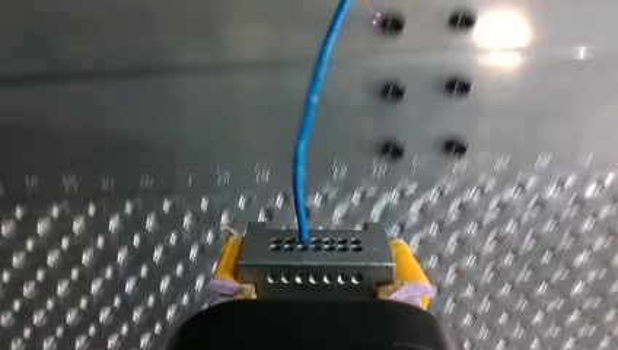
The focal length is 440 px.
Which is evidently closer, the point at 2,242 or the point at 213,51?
the point at 213,51

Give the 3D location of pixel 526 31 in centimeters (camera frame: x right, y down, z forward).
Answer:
(9.6, -6.9, 19.6)

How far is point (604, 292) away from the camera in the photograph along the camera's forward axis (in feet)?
0.797

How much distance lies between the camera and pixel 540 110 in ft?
0.683

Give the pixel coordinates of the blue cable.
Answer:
(302, 146)

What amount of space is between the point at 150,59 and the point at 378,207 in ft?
0.434

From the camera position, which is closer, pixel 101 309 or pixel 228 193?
pixel 228 193

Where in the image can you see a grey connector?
(315, 258)

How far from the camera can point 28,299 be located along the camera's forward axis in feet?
0.838

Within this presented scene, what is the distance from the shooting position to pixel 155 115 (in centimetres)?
21.4

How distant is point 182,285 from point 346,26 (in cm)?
16.3

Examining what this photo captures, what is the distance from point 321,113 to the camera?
21.1 centimetres

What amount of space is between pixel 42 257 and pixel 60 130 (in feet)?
0.250

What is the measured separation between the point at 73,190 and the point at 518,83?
0.226 m

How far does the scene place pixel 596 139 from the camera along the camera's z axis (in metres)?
0.212

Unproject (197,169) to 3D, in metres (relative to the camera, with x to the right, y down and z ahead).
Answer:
(-0.058, -0.009, 0.224)

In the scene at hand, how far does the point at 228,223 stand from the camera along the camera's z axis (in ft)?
0.768

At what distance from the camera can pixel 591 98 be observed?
0.206 meters

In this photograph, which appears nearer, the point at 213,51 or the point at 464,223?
the point at 213,51
